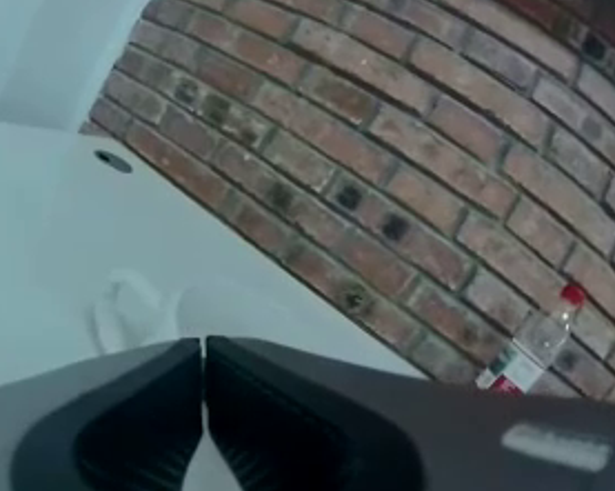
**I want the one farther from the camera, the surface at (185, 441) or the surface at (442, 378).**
The surface at (442, 378).

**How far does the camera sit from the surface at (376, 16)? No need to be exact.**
46 centimeters.

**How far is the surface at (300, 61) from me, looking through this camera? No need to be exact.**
48 centimeters.

